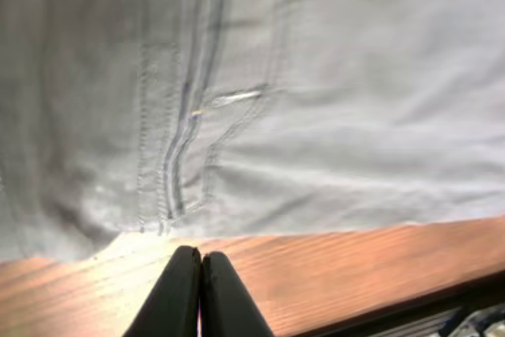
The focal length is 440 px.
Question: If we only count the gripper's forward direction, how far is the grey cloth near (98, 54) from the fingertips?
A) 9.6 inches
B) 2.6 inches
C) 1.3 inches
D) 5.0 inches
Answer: B

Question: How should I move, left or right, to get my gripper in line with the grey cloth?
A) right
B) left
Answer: B

